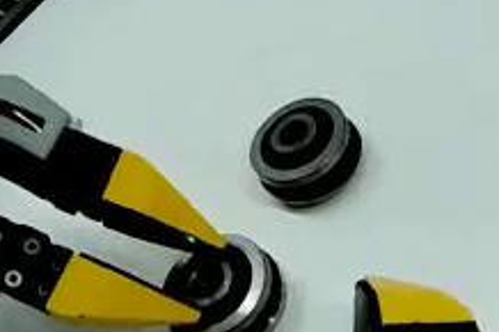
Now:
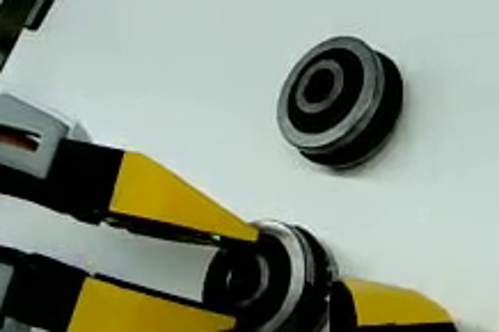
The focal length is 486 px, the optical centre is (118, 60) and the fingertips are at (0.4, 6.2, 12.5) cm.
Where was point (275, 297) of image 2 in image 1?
[233, 300]
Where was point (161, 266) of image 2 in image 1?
[133, 259]
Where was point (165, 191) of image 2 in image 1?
[154, 190]
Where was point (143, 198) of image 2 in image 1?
[133, 192]
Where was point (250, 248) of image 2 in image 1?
[217, 255]
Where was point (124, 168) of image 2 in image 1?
[121, 163]
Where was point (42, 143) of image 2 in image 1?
[46, 126]
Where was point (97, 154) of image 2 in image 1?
[96, 147]
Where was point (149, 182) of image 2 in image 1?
[141, 180]
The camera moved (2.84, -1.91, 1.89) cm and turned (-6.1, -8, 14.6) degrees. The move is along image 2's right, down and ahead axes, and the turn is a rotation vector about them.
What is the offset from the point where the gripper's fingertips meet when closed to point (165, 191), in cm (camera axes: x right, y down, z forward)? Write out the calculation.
Same point in image 1: (154, 190)
Lens distortion: small
Without the rotation = (154, 190) rotated by (6.1, 8, -14.6) degrees = (247, 117)
Shift in x = 247 - 165 = 82 px
Pixels from centre = 247 - 118 = 129 px
Depth = (focal length * move right - pixels from centre * move ahead) / shift = (486 * 2.84 - 129 * 1.89) / 82 = (1380.24 - 243.81) / 82 = 1136.43 / 82 = 13.9 cm
Right of the camera ≈ 1.4 cm
Down from the camera ≈ 3.9 cm
From the fingertips = (right, down, depth) - fingertips = (1.4, 3.9, 13.9) - (0.4, 6.2, 12.5) = (1.0, -2.3, 1.4) cm
Is that point where the fingertips would close? no
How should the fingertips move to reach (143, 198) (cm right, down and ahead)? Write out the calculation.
Same point in image 1: (133, 192)
Lens distortion: small
Without the rotation = (133, 192) rotated by (6.1, 8, -14.6) degrees = (226, 124)
Shift in x = 226 - 143 = 83 px
Pixels from centre = 226 - 118 = 108 px
Depth = (focal length * move right - pixels from centre * move ahead) / shift = (486 * 2.84 - 108 * 1.89) / 83 = (1380.24 - 204.12) / 83 = 1176.12 / 83 = 14.2 cm
Right of the camera = (x - centre x) * depth / focal length = (143 - 118) * 14.2 / 486 = 0.7 cm
Down from the camera = (y - centre y) * depth / focal length = (198 - 60) * 14.2 / 486 = 4.0 cm
From the fingertips = (right, down, depth) - fingertips = (0.7, 4.0, 14.2) - (0.4, 6.2, 12.5) = (0.3, -2.2, 1.7) cm
Is that point where the fingertips would close? no
